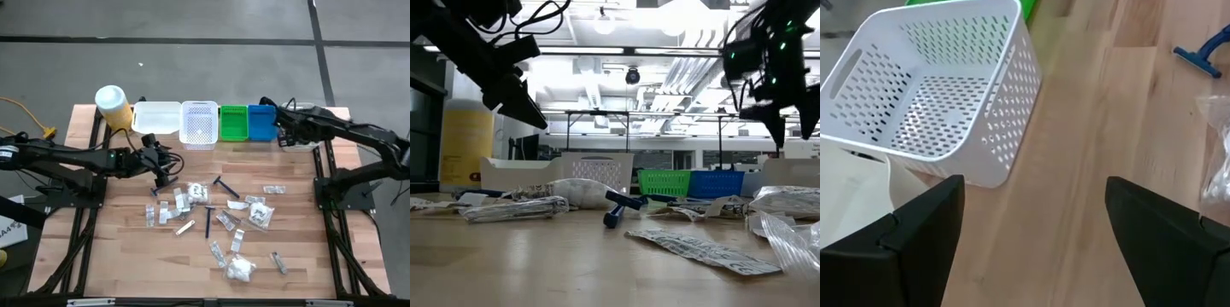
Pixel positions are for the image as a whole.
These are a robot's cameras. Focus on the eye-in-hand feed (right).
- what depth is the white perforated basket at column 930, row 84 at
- 0.356m
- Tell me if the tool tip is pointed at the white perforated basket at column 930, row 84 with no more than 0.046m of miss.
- no
